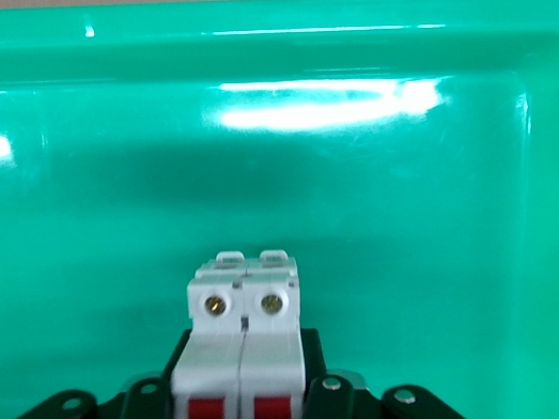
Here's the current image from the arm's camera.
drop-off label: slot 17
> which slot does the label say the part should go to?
Slot 17
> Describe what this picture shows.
A black gripper at the bottom edge with a white two-pole electrical module between its fingers, against a shiny green plastic surface that looks like a bin or tray.
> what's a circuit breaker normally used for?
Cutting power on overload or fault
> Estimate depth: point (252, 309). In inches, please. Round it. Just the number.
5
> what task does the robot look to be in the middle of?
Handling a circuit breaker-like part over a bin
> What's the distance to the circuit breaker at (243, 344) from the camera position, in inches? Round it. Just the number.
5
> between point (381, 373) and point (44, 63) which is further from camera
point (381, 373)
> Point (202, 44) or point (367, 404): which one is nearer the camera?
point (367, 404)
